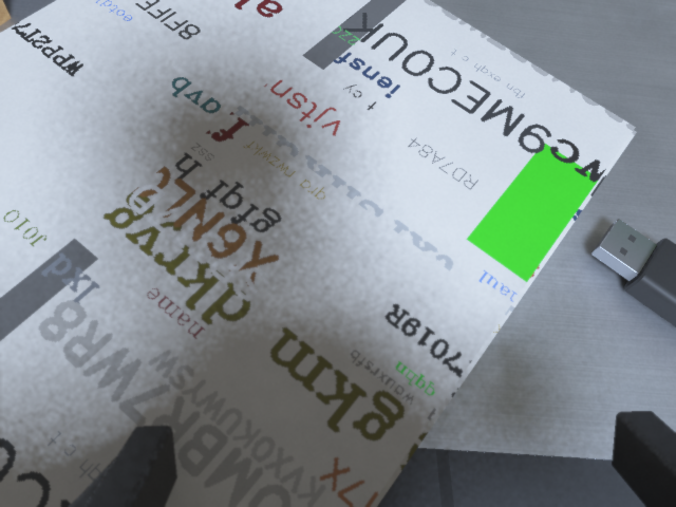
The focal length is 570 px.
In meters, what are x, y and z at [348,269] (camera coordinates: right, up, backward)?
(0.002, -0.003, -0.115)

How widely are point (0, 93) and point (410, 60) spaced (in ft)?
0.314

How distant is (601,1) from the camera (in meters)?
0.206

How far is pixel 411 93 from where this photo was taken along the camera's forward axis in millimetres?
139

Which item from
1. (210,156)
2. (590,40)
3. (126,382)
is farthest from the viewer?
(590,40)

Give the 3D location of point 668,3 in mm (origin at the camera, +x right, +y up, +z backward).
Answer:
(122, 92, -210)

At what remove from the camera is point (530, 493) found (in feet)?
0.413

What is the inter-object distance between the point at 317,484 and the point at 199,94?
89 mm

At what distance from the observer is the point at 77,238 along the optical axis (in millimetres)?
112

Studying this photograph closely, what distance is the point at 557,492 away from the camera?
12.7cm

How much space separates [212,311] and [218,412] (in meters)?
0.019

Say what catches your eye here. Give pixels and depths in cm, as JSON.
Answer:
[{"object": "book", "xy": [265, 236], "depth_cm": 11.7}]

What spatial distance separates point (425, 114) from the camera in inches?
5.38

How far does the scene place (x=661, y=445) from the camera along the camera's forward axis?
3.22 inches

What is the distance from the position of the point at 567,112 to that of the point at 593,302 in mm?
49

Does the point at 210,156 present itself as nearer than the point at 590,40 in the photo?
Yes

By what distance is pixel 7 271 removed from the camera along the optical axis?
0.107 m

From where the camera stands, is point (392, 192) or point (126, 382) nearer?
point (126, 382)
